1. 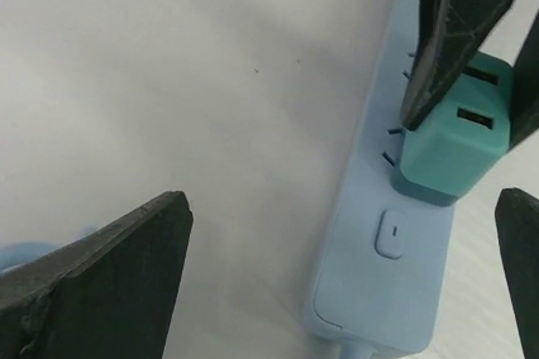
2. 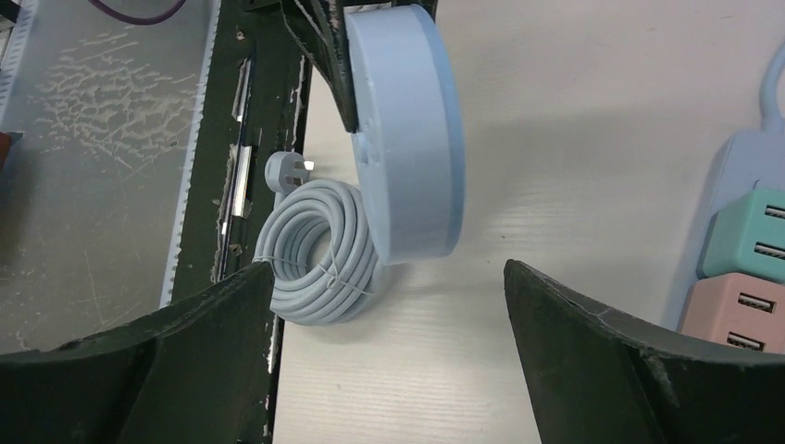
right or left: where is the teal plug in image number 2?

right

